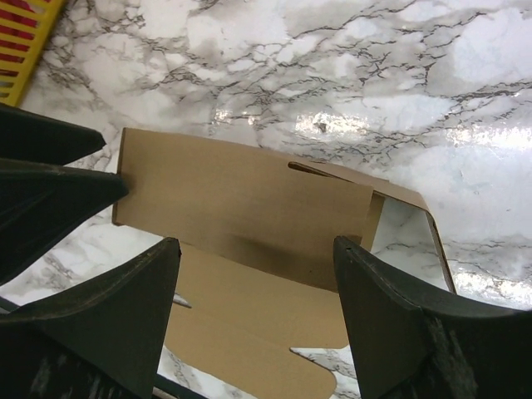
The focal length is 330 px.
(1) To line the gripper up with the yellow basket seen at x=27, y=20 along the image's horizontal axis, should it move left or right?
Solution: Left.
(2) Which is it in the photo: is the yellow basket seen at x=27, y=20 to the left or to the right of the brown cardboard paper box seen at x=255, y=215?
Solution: Left.
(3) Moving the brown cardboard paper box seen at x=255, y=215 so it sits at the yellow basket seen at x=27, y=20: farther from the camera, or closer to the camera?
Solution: Farther.
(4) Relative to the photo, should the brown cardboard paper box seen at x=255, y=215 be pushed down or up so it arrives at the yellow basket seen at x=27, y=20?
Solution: Up.
